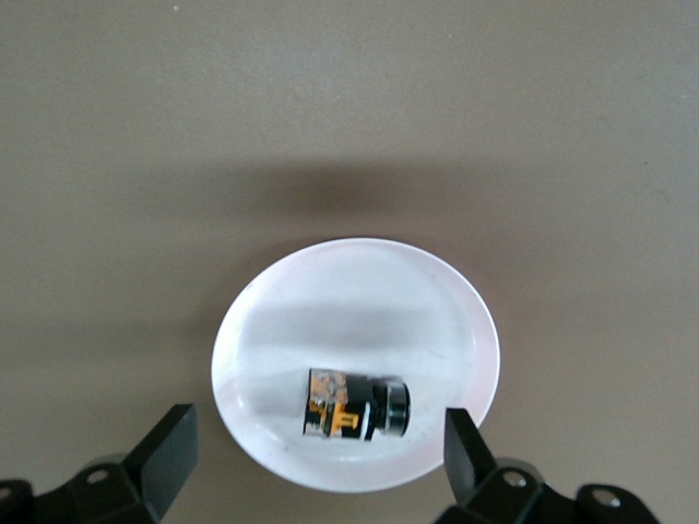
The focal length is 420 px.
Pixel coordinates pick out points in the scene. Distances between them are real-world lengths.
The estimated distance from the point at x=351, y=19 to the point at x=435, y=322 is 7.4 in.
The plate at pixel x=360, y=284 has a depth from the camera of 10.7 in.
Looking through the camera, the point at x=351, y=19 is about 9.0 in away.
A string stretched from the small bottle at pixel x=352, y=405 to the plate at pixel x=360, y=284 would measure 3.0 in.
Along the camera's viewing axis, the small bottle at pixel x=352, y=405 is 10.2 in out.
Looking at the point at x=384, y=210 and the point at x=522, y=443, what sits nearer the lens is the point at x=384, y=210.
